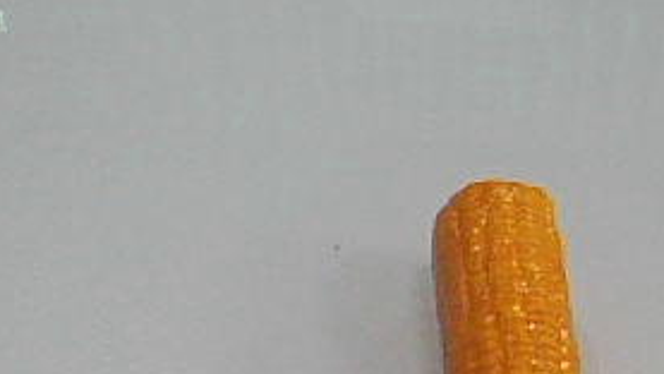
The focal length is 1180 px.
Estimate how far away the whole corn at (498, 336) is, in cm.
35.7
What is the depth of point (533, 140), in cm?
52.9
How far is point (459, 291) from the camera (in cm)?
36.9
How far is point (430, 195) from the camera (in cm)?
48.7
